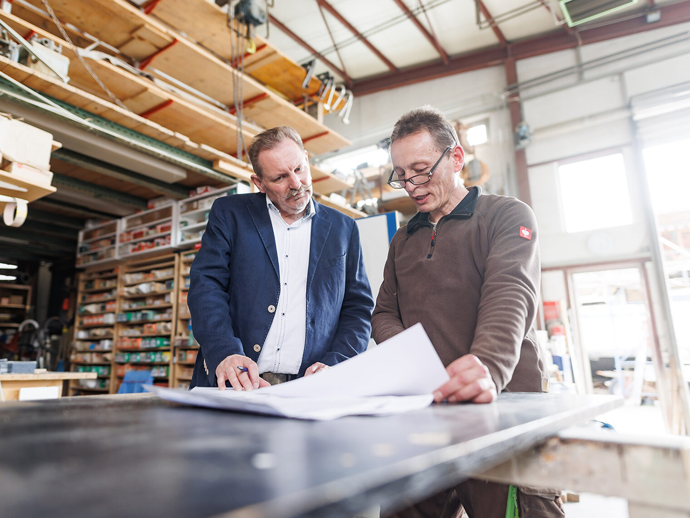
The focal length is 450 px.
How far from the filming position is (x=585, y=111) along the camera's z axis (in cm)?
640

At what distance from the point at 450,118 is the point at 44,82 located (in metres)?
5.80

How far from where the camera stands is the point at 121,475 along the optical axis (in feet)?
0.95

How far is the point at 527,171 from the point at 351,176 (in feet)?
9.22

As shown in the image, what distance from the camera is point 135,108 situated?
390 cm

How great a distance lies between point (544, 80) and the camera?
262 inches

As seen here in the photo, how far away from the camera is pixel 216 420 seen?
0.54 metres

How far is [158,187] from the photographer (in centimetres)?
435

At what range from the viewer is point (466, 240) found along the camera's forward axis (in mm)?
1164

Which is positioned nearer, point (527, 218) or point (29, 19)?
point (527, 218)

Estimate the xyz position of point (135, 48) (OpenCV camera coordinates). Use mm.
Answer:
(-1834, -1838, 3914)

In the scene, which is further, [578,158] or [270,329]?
[578,158]

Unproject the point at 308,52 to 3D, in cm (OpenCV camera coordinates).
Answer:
(-58, -320, 696)

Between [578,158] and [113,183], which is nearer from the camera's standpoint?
[113,183]

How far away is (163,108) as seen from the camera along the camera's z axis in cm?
387

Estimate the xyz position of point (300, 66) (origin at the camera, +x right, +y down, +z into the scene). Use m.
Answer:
(-0.48, -2.08, 4.83)

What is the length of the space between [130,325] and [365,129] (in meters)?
4.99

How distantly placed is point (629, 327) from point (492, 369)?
6553 mm

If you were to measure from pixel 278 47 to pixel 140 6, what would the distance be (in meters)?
2.97

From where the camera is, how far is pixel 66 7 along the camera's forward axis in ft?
11.1

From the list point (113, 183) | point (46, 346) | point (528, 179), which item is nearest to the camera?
point (113, 183)

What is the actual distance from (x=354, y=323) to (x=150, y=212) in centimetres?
404

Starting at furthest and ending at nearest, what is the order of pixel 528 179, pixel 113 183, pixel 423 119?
1. pixel 528 179
2. pixel 113 183
3. pixel 423 119
